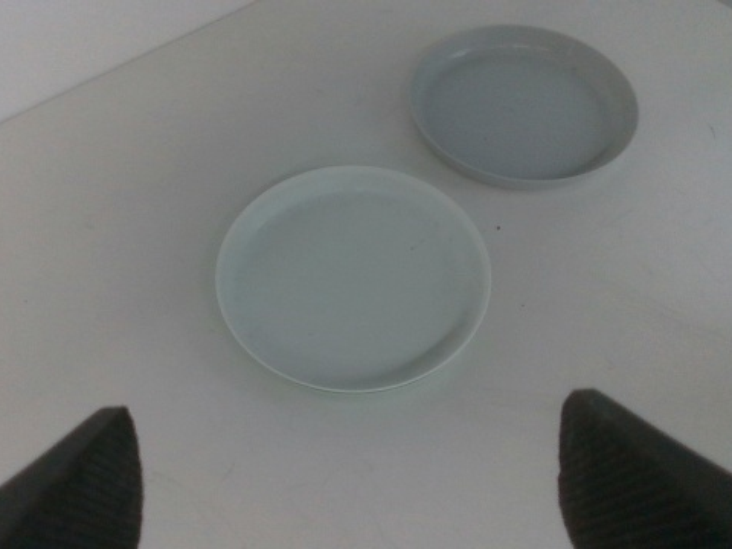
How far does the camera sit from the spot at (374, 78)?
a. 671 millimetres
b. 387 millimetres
a. 671 millimetres
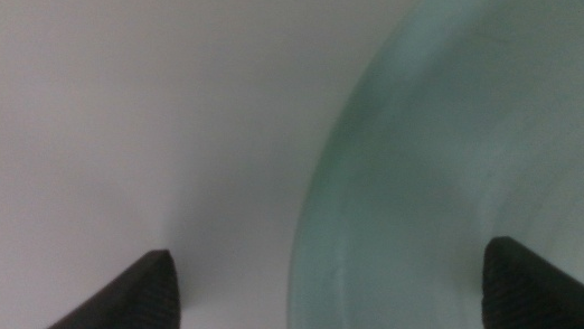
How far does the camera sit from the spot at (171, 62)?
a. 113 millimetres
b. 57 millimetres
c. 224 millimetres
a. 113 millimetres
